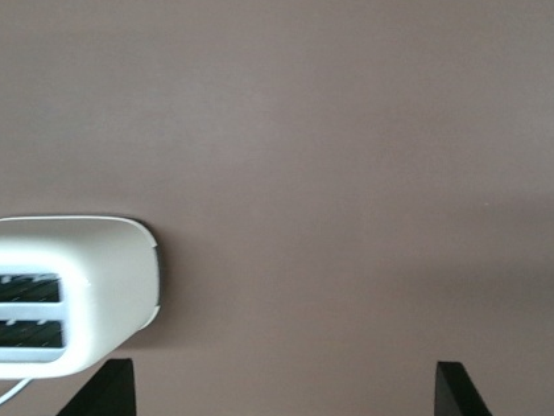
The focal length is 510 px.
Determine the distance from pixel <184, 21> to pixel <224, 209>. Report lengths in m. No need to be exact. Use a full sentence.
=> The estimated distance from pixel <224, 209> to pixel <184, 21> is 0.22 m.
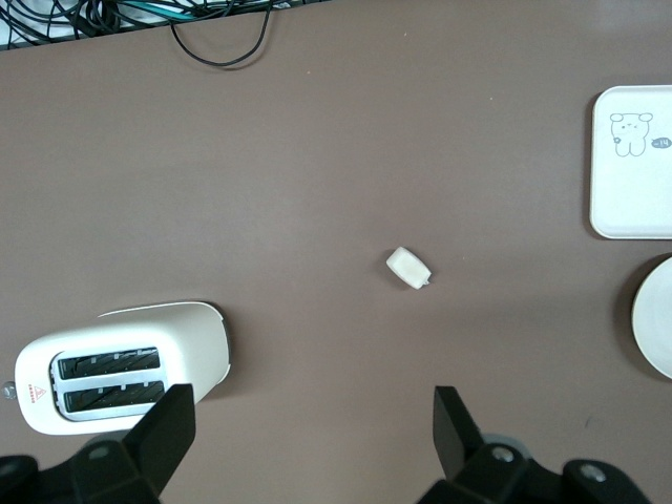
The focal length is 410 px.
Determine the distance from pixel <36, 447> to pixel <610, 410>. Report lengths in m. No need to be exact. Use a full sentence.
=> The estimated distance from pixel <610, 410> to pixel <36, 447> is 0.92 m.
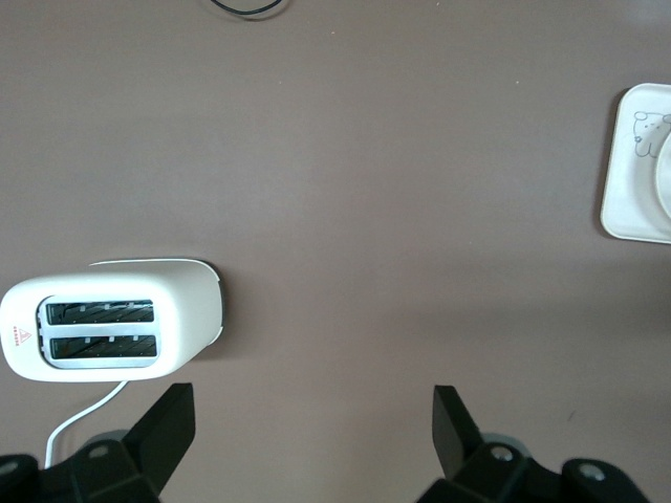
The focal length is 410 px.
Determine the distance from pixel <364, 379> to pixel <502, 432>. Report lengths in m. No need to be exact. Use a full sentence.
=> The estimated distance from pixel <502, 432> to pixel <364, 379> is 0.23 m.
